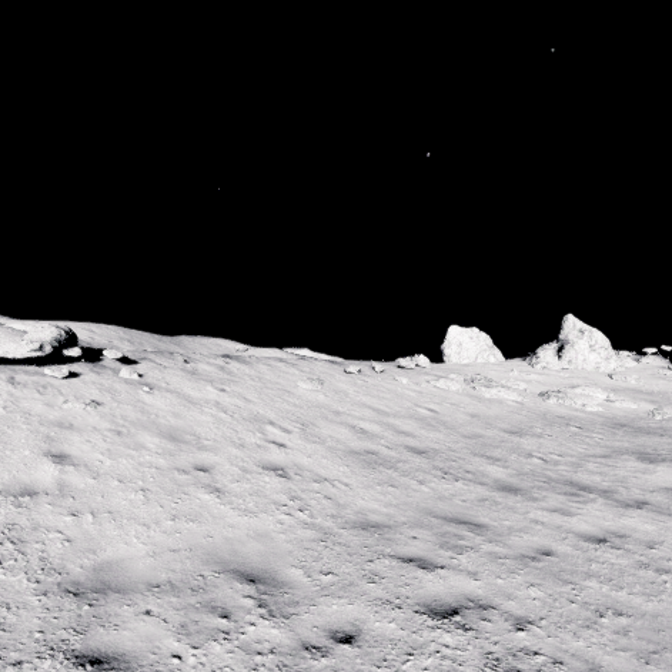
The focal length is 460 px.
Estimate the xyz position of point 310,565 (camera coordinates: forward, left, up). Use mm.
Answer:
(6354, 352, -3042)

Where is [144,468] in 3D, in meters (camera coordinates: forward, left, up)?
(7.96, 3.28, -2.25)

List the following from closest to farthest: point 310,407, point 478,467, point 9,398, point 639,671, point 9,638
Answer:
1. point 9,638
2. point 639,671
3. point 9,398
4. point 478,467
5. point 310,407

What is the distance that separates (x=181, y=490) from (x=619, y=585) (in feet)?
22.0

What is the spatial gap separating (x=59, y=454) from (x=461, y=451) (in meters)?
9.09

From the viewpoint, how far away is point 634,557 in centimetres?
786

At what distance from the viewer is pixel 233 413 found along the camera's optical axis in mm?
11268

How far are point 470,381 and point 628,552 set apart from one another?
1115 cm

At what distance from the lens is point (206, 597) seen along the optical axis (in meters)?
5.44

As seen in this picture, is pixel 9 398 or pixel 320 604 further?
pixel 9 398

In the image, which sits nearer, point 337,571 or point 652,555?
point 337,571

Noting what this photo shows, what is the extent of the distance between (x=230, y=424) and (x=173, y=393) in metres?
2.10

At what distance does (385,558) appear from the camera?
681 centimetres

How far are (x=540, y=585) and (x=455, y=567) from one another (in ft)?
3.69

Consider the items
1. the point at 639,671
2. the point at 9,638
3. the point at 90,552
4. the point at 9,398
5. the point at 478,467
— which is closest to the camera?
the point at 9,638

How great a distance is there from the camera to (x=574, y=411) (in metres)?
16.9

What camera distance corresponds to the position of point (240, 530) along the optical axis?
23.0 ft

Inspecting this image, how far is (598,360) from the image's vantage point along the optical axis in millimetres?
21996

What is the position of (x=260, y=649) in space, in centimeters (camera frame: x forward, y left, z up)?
(478, 76, -309)

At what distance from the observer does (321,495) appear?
8.50 m

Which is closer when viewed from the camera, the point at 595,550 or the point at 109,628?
the point at 109,628

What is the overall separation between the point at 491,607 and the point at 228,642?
3.24 metres

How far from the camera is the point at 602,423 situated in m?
16.0
